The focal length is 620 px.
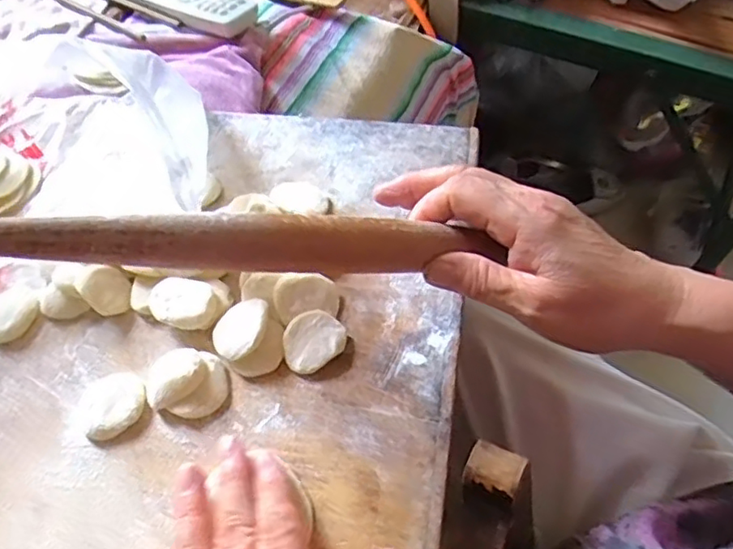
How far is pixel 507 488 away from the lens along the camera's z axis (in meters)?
0.28

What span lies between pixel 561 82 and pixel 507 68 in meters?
0.09

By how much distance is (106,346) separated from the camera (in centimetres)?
35.0

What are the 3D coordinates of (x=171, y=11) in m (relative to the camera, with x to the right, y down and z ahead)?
(-0.181, -0.245, 0.575)

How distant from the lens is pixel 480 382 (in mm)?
411

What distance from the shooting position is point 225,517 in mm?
271

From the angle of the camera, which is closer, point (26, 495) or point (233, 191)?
point (26, 495)

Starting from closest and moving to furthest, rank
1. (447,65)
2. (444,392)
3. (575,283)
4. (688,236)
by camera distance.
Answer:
(575,283)
(444,392)
(447,65)
(688,236)

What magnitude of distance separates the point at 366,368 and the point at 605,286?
12.7 cm

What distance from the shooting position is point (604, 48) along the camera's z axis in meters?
0.70

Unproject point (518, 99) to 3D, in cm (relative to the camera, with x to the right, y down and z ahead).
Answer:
(27.2, -31.4, 110.5)

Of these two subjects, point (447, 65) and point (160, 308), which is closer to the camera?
point (160, 308)

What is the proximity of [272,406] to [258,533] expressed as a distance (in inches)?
2.81

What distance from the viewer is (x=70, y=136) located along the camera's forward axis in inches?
17.86

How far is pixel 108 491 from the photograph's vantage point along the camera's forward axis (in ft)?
1.01

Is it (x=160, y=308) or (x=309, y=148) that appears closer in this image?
(x=160, y=308)

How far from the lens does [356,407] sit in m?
0.32

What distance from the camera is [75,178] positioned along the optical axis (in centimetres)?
42.4

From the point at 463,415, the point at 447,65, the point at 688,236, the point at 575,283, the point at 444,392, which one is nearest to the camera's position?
the point at 575,283

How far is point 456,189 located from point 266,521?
0.592ft

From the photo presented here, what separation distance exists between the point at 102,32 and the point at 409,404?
0.47 meters

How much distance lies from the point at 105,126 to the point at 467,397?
322mm

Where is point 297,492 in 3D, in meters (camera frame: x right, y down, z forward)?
(-0.032, 0.100, 0.283)
